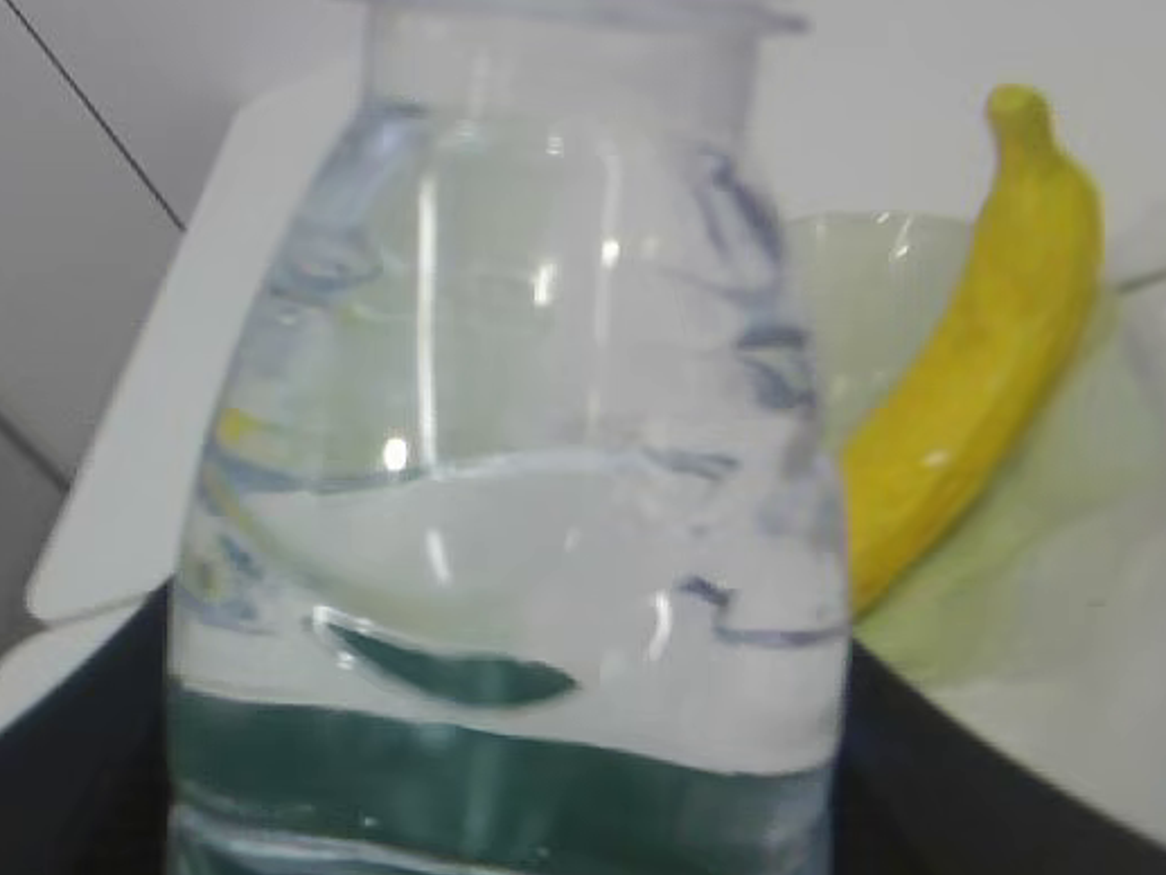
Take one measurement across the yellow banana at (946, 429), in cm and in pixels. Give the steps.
True size ~ 14.9 cm
Edges: (876, 600), (1062, 152)
Apparent size = sqrt((1062 - 876)**2 + (600 - 152)**2) = 485 px
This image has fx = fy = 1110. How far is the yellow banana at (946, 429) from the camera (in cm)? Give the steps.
Depth = focal length * true size / apparent size = 1110 * 14.9 / 485 = 34.1 cm
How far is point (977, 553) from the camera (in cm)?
36.2
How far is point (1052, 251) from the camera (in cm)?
33.6
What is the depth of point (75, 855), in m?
0.07
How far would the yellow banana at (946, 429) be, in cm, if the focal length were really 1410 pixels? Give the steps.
Depth = focal length * true size / apparent size = 1410 * 14.9 / 485 = 43.3 cm
